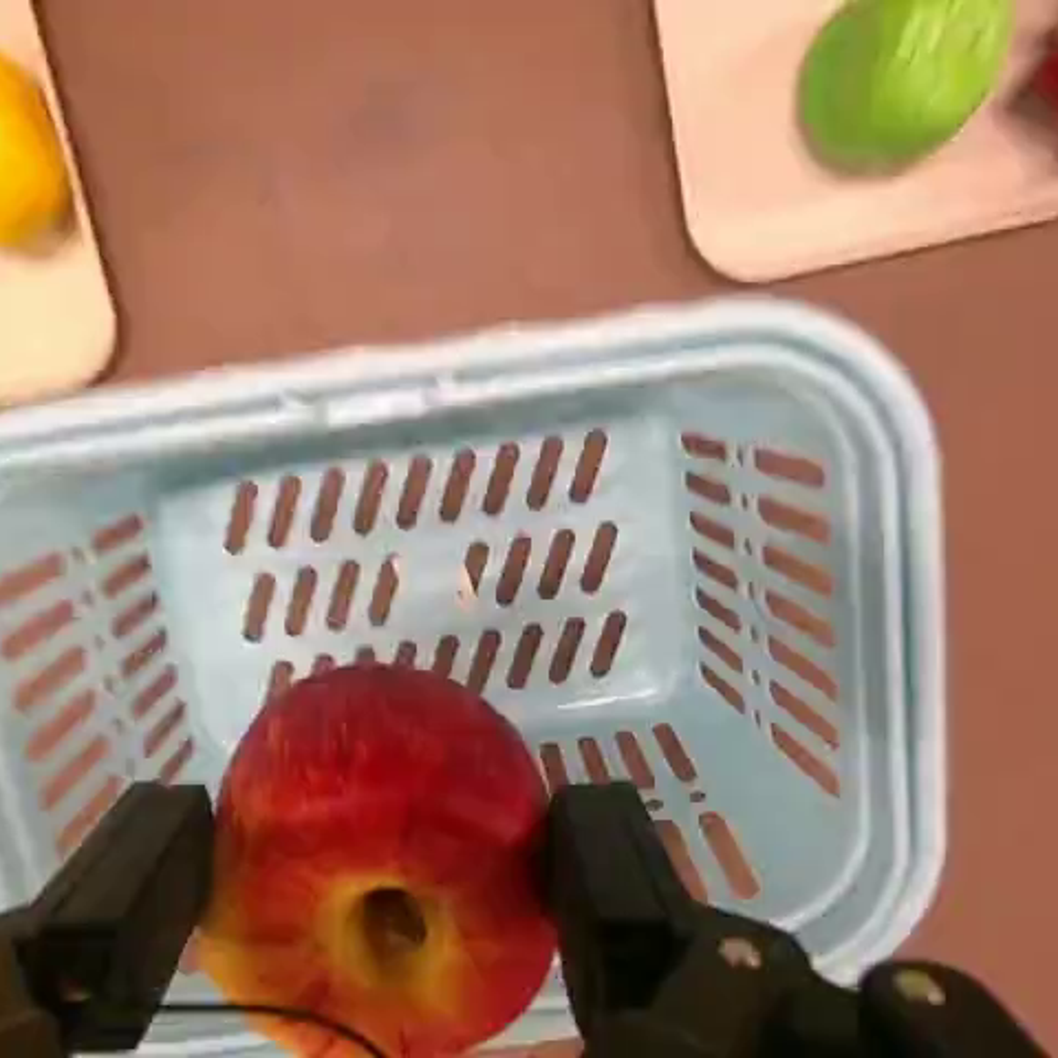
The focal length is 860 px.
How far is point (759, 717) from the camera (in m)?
0.365
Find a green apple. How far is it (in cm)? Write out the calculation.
Pixel: (898, 71)
Opposite edges: (801, 84), (992, 84)
Apparent size = 992 - 801 = 191 px
True size: about 7.4 cm
Distance from the camera = focal length * true size / apparent size = 860 * 7.4 / 191 = 33.3 cm
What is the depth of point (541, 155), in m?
0.391
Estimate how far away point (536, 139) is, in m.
0.390
